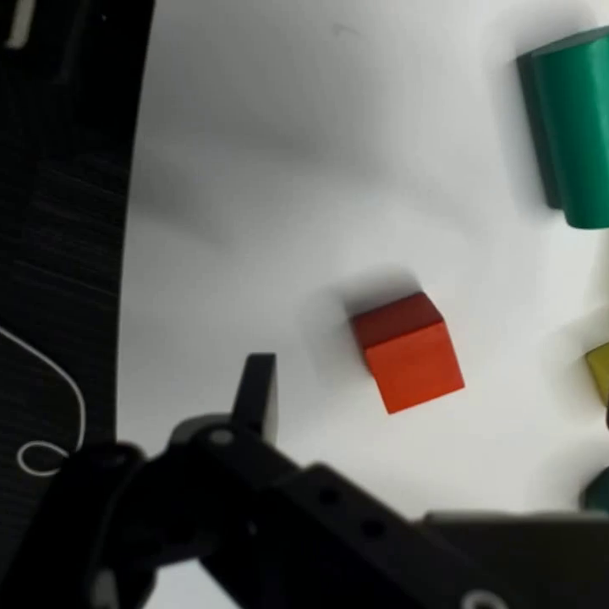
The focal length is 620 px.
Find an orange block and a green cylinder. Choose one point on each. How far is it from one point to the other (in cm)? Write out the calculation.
Orange block: at (404, 341), depth ≈ 22.0 cm
Green cylinder: at (584, 98), depth ≈ 20.1 cm
Gap in the image plane ≈ 9.8 cm
Depth gap = 22.0 - 20.1 = 1.9 cm
Distance = √(gap in the image plane² + depth gap²) = √(9.8² + 1.9²) = 10.0 cm
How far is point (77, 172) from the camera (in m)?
0.845
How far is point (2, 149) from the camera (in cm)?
82.6
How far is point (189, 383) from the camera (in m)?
0.252
